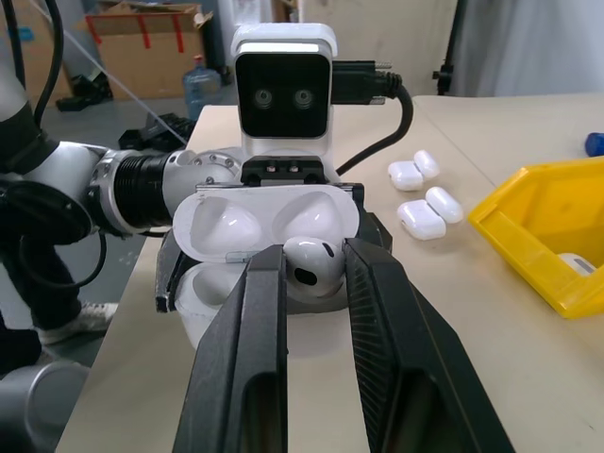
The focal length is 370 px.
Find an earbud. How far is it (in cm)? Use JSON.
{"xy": [315, 261], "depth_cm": 9.7}
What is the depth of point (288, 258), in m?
0.10
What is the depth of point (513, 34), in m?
1.02
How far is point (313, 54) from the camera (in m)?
0.14
